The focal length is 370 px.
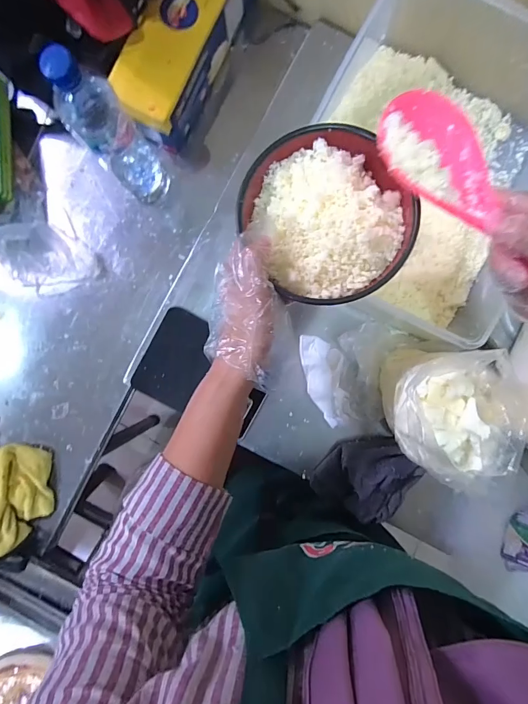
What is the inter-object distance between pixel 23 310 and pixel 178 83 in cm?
39.4

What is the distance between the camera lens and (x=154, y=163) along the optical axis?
0.55 m

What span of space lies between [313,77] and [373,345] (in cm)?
40.2

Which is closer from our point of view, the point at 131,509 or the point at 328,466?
the point at 131,509

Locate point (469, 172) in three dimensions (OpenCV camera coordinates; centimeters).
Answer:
(14.6, -12.7, 26.5)

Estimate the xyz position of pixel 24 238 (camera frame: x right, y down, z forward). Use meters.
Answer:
(-0.343, -0.162, 0.534)

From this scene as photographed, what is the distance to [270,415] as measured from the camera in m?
0.54

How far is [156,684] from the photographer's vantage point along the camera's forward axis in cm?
21.2

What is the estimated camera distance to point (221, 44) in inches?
21.12

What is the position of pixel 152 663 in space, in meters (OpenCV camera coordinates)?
(-0.074, 0.206, 0.247)

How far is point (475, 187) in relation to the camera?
0.870 ft

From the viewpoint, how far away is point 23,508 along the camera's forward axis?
0.55 m

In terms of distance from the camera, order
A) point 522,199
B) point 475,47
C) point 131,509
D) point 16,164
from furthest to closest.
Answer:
point 16,164 → point 475,47 → point 131,509 → point 522,199

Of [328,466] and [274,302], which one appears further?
[328,466]

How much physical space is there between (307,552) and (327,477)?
0.17 meters

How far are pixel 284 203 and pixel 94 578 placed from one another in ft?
1.15

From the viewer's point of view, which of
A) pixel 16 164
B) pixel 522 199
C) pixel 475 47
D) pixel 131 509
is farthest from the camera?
pixel 16 164

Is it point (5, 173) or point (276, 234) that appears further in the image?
point (5, 173)

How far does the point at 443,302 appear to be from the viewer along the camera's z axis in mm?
493

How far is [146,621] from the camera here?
270 millimetres

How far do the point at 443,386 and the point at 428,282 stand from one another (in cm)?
16.3

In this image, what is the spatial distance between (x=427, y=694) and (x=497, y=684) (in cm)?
3.7

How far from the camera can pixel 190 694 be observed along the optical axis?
19.7cm
